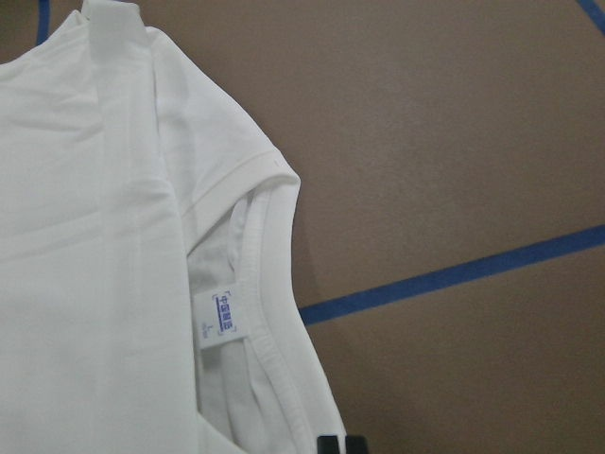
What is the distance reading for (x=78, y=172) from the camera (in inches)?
11.13

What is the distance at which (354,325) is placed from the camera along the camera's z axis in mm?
220

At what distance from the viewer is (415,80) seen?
0.945ft

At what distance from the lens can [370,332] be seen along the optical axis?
0.22 m

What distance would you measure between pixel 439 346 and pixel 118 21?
30.6cm

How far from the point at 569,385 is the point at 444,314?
0.198ft

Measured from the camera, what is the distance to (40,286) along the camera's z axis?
0.25 meters

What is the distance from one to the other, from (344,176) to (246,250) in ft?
0.25

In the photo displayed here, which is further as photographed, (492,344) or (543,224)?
(543,224)

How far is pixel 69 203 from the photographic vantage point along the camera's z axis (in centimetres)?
27.4

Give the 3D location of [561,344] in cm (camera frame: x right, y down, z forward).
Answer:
(12.0, 5.6, 20.3)

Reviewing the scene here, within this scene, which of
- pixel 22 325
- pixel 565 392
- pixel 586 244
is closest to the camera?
pixel 565 392

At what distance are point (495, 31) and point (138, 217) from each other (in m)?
0.26

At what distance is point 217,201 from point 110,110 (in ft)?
0.38

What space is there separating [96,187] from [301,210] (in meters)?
0.13

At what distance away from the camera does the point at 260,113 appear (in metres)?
0.29

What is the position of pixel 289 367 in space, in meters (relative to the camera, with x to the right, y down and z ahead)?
(-0.006, 0.066, 0.202)

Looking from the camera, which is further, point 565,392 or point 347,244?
point 347,244

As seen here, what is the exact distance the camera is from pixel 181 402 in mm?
207

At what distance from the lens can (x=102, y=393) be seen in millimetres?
218

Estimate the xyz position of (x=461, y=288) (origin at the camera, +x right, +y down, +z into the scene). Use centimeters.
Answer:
(8.0, 3.2, 22.2)

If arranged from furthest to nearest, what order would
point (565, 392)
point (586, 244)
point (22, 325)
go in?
point (22, 325) → point (586, 244) → point (565, 392)
